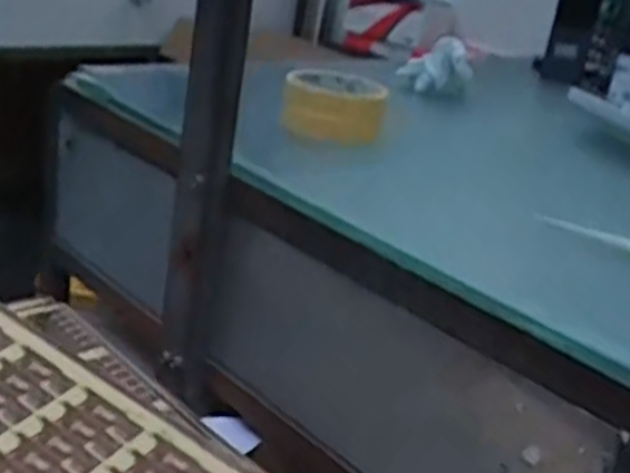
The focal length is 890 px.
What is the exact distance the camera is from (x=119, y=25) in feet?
4.989

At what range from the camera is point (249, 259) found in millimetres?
629

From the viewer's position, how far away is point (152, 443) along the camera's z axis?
38.3 centimetres

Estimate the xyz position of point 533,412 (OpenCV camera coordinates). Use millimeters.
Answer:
(117, 94, 481)

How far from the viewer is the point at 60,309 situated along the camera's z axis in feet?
2.431

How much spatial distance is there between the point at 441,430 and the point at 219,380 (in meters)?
0.209

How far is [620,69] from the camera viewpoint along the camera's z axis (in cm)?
97.1

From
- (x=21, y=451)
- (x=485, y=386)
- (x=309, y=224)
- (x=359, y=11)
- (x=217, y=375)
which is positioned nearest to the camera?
(x=21, y=451)

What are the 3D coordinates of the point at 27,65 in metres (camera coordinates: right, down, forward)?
(-0.601, -0.357, 1.843)

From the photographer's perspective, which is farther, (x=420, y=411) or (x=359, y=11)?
(x=359, y=11)

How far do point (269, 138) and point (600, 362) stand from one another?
385 mm

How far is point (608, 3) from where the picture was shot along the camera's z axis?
113.4cm

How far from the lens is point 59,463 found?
1.208 feet

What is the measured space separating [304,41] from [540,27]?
528 mm

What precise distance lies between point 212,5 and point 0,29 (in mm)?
958

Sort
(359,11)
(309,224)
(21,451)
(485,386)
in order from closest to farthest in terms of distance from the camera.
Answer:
(21,451)
(485,386)
(309,224)
(359,11)

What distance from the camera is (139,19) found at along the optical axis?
1.526 m

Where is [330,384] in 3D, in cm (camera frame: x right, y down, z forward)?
(1.0, 9.9, 59.7)

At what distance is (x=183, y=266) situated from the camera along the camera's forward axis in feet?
2.189

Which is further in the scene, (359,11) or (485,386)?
(359,11)

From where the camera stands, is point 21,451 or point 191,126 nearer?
point 21,451

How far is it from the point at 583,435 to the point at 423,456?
0.120 m
